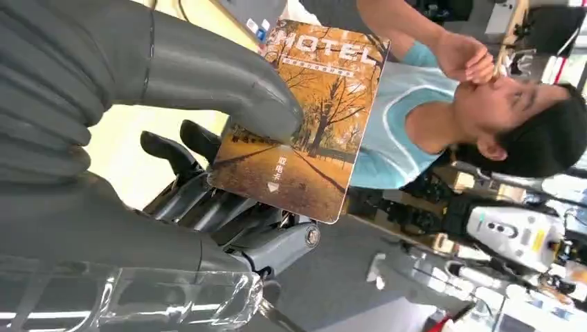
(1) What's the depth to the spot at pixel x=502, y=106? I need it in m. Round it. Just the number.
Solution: 0.59
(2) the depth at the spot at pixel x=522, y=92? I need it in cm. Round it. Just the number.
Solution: 57
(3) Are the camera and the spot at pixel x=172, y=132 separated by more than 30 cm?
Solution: yes
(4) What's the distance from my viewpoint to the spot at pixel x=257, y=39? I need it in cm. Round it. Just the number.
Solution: 58
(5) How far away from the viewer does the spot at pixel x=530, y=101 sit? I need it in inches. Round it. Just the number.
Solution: 22
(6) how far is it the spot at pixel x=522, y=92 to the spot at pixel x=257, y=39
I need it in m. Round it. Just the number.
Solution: 0.52
